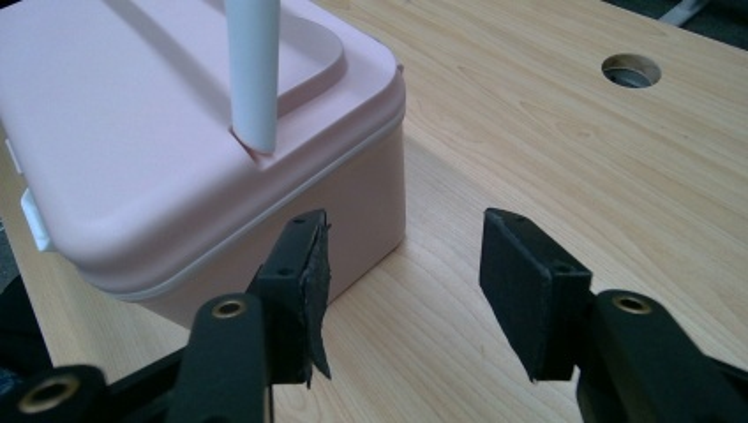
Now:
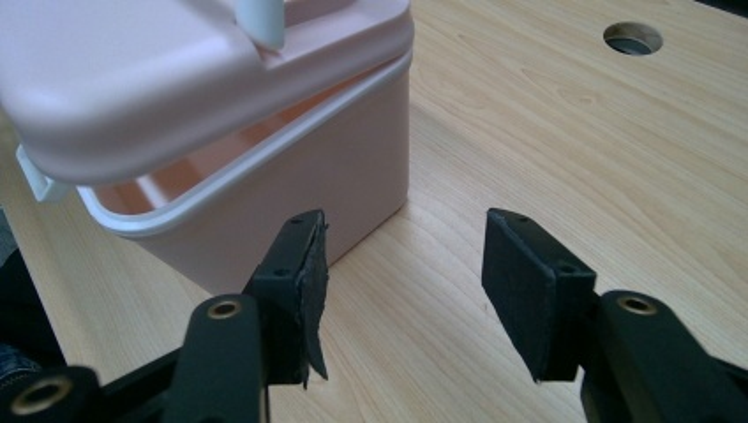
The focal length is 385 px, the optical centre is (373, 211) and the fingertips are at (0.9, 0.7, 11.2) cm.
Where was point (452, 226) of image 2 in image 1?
[449, 264]
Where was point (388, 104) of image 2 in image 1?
[382, 156]
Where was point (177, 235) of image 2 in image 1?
[179, 293]
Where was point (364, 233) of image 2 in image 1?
[361, 271]
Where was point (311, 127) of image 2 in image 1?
[304, 187]
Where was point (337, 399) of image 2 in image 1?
out of view
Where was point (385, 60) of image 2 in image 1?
[375, 128]
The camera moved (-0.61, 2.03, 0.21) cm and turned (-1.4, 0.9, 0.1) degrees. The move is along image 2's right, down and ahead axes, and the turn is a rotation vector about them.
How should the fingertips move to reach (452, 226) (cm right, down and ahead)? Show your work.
In image 1: (449, 264)
Lens distortion: small
Corrected for the turn = (449, 264) rotated by (1.4, -0.9, -0.1) degrees = (443, 254)
Disparity in y = 254 − 226 = 28 px
Pixels from centre = 254 − 211 = 43 px
Depth = (focal length × move down − pixels from centre × move ahead) / disparity = (385 × 2.03 − 43 × 0.21) / 28 = (781.55 − 9.03) / 28 = 772.52 / 28 = 27.6 cm
Right of the camera = (x − centre x) × depth / focal length = (452 − 373) × 27.6 / 385 = 5.7 cm
Down from the camera = (y − centre y) × depth / focal length = (226 − 211) × 27.6 / 385 = 1.1 cm
From the fingertips = (right, down, depth) − fingertips = (5.7, 1.1, 27.6) − (0.9, 0.7, 11.2) = (4.8, 0.4, 16.4) cm
Between the fingers? no
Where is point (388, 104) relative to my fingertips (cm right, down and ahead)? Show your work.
In image 1: (382, 156)
Lens distortion: small
Corrected for the turn = (382, 156) rotated by (1.4, -0.9, -0.1) degrees = (376, 146)
Disparity in y = 146 − 104 = 42 px
Pixels from centre = 146 − 211 = -65 px
Depth = (focal length × move down − pixels from centre × move ahead) / disparity = (385 × 2.03 − (-65) × 0.21) / 42 = (781.55 − (-13.65)) / 42 = 795.2 / 42 = 18.9 cm
Right of the camera = (x − centre x) × depth / focal length = (388 − 373) × 18.9 / 385 = 0.7 cm
Down from the camera = (y − centre y) × depth / focal length = (104 − 211) × 18.9 / 385 = -5.3 cm
From the fingertips = (right, down, depth) − fingertips = (0.7, -5.3, 18.9) − (0.9, 0.7, 11.2) = (-0.2, -6.0, 7.7) cm
Between the fingers? no
